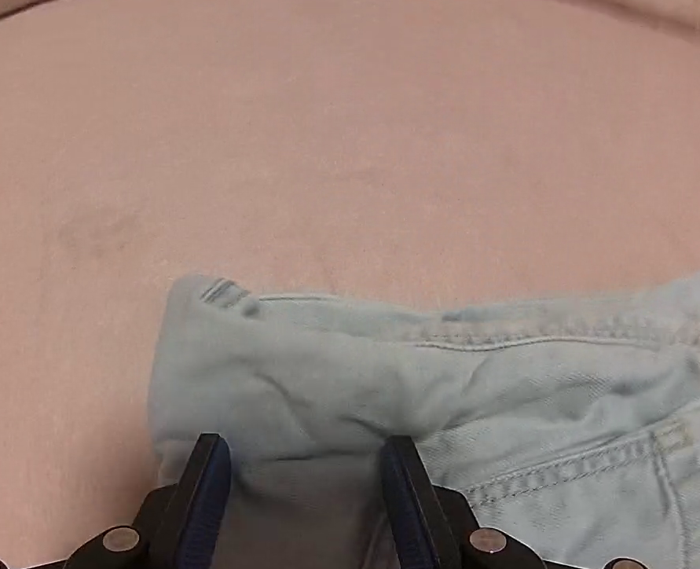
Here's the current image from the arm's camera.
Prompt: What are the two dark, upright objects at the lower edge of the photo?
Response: The gripper's fingers

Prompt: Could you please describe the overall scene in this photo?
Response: A light blue denim garment with visible stitching lies on a plain pinkish fabric surface. Two dark gripper fingers extend into view from the lower edge, positioned over the garment.

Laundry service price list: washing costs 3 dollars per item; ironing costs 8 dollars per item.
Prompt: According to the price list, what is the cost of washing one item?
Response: 3 dollars

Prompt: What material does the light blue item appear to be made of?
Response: Denim fabric

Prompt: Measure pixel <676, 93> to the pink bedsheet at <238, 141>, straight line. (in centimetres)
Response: 35 cm

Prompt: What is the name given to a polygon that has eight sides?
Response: A polygon with eight sides is called an octagon.

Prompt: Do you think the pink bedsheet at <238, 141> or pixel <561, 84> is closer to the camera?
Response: the pink bedsheet at <238, 141>

